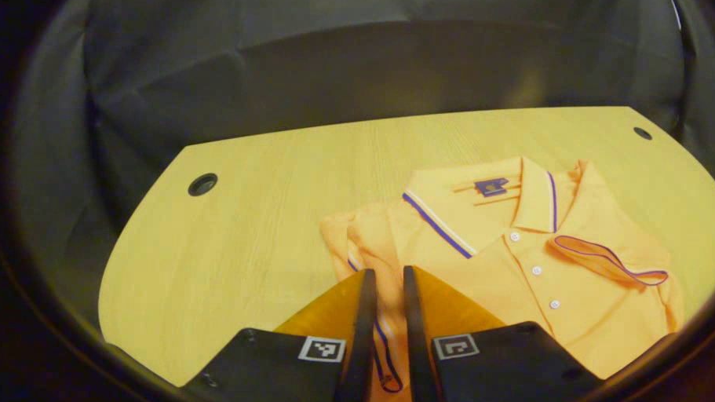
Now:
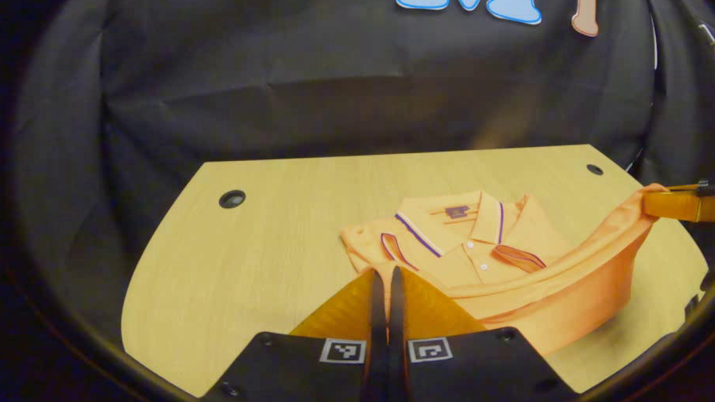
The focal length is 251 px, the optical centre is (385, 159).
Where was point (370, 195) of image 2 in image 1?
[369, 169]
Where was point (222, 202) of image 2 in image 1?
[193, 189]
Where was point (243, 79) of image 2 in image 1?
[218, 47]
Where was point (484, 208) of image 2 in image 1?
[529, 181]
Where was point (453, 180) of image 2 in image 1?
[481, 147]
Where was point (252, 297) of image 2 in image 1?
[206, 311]
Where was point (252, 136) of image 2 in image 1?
[233, 111]
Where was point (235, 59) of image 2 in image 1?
[209, 27]
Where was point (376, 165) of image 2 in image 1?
[379, 132]
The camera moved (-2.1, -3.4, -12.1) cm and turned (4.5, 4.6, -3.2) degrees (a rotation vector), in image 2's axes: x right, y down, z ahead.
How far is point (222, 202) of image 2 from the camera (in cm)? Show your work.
In image 1: (193, 189)
Lens distortion: too large to triangulate
Estimated depth ≈ 40.3 cm
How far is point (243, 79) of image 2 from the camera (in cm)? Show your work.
In image 1: (218, 47)
Lens distortion: too large to triangulate
Estimated depth ≈ 48.3 cm
